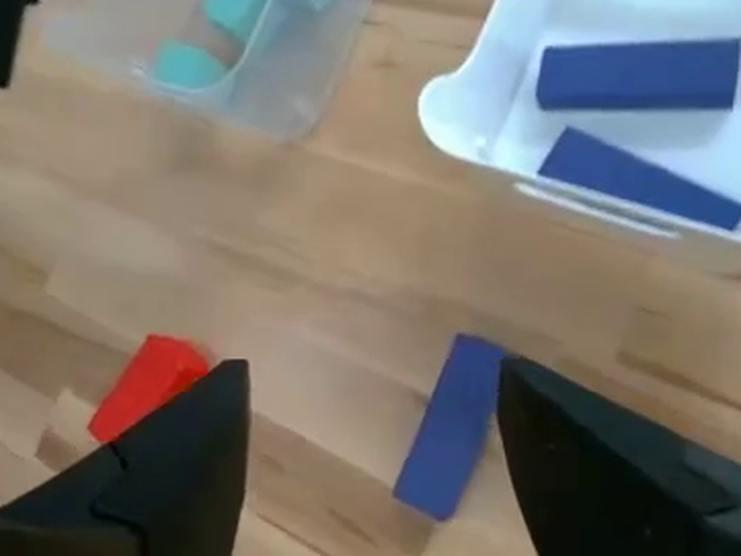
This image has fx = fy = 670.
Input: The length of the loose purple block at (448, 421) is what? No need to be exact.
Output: About 8 centimeters.
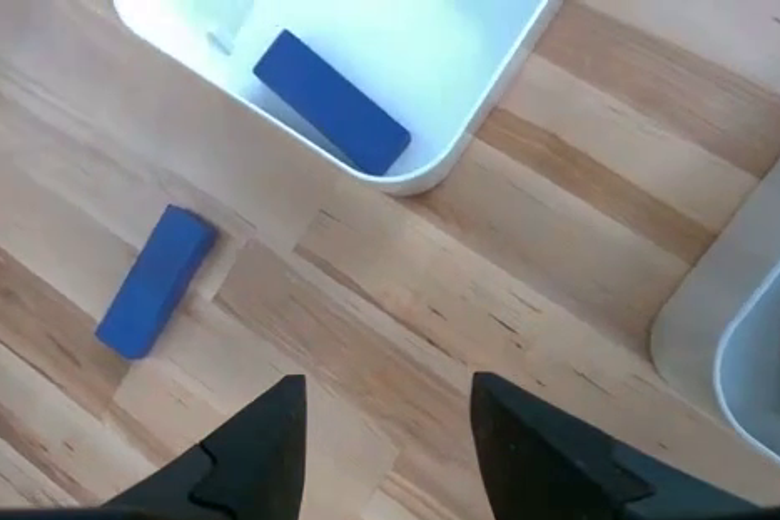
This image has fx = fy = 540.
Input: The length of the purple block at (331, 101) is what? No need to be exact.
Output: About 8 centimeters.
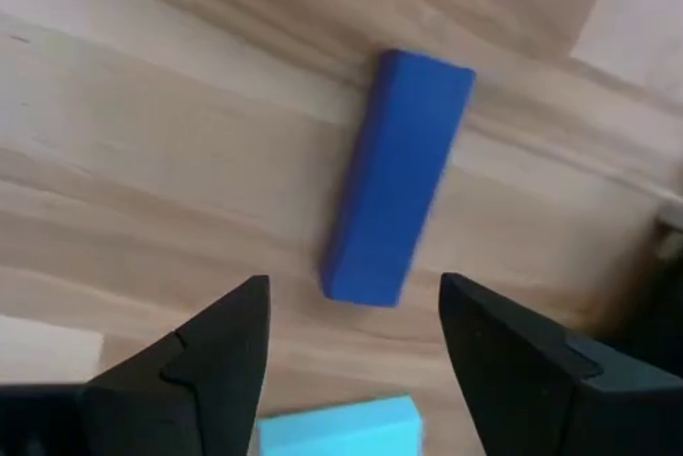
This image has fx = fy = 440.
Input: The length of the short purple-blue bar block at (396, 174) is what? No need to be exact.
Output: About 8 centimeters.
